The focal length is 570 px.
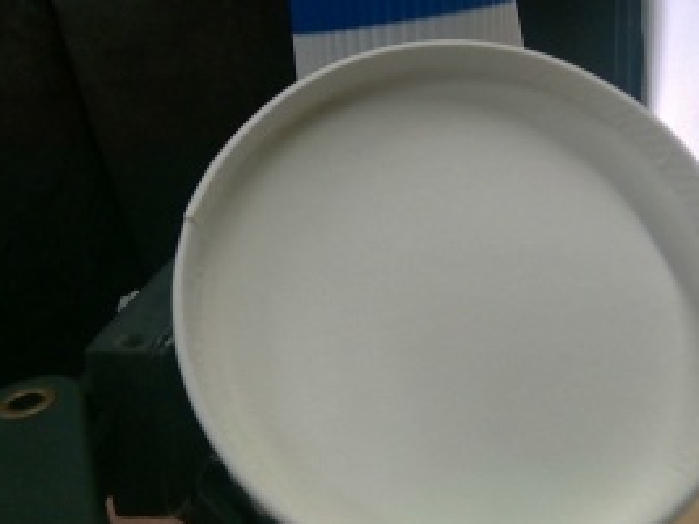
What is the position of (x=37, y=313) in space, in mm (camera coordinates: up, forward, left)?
(-101, 1180, 625)

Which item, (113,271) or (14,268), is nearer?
(14,268)

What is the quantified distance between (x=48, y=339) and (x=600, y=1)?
1469 millimetres

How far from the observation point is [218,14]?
119.3 cm

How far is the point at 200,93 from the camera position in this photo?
1.228m

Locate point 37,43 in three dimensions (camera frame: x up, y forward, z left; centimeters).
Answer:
(40.3, 106.0, 57.0)

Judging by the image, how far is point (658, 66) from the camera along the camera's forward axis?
1.606m

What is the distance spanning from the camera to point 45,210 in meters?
1.138

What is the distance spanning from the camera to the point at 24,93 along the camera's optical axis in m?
1.067

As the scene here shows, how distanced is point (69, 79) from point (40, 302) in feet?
1.455

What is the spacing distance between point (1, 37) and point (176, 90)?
313mm

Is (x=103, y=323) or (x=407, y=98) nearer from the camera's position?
(x=407, y=98)

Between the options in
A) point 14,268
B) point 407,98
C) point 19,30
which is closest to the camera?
point 407,98

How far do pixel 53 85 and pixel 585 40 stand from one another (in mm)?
1211

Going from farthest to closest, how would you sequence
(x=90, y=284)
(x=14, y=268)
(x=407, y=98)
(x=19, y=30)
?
(x=90, y=284)
(x=14, y=268)
(x=19, y=30)
(x=407, y=98)

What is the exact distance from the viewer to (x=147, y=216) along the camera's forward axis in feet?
4.113

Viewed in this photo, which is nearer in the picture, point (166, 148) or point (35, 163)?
point (35, 163)

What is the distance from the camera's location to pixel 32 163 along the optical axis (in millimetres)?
1103

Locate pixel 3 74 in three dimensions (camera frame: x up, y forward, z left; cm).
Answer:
(33.8, 104.2, 61.9)

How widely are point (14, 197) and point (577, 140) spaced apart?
3.990 ft

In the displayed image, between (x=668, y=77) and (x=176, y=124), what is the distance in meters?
1.378

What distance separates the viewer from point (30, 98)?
107.4 centimetres

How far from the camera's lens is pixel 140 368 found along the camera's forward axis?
0.236 feet
